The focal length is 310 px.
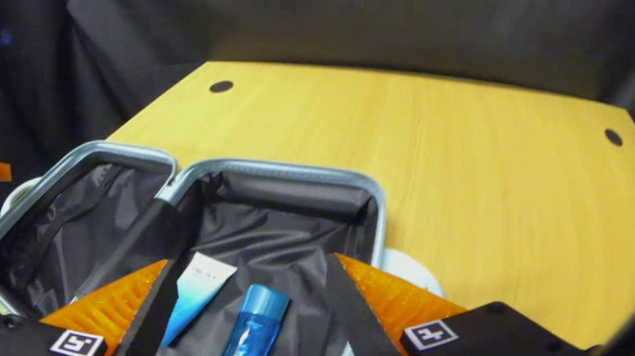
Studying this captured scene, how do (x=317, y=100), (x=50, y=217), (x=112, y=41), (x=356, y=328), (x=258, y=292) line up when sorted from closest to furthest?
(x=356, y=328) < (x=258, y=292) < (x=50, y=217) < (x=317, y=100) < (x=112, y=41)

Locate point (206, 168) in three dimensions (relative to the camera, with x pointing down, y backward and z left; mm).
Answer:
(-12, -350, 133)

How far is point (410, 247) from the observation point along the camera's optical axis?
1.138 feet

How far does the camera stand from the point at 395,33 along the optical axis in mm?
553

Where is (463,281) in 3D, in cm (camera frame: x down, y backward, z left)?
(13.8, -30.8, -17.4)

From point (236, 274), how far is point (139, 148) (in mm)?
251

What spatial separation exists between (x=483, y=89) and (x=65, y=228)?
0.831 m

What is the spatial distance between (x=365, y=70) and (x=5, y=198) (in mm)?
1224

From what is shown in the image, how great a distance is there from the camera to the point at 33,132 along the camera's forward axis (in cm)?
60.9

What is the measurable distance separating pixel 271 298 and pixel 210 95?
49.1 cm

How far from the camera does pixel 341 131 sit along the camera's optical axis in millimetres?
506

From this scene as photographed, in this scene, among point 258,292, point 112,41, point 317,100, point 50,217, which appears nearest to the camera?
point 258,292

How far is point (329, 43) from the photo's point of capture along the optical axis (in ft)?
1.950

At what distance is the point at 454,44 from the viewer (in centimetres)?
54.2

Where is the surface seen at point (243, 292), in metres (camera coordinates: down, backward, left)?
(0.137, -0.290, 0.069)

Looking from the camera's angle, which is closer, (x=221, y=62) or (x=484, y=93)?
(x=484, y=93)

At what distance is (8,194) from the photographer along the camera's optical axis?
648 mm

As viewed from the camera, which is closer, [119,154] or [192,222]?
[192,222]

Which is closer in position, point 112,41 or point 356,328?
point 356,328

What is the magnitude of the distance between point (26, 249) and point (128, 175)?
21.3 cm

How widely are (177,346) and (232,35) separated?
0.682 meters

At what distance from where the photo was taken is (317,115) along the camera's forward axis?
53.3 cm

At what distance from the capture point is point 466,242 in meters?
0.344
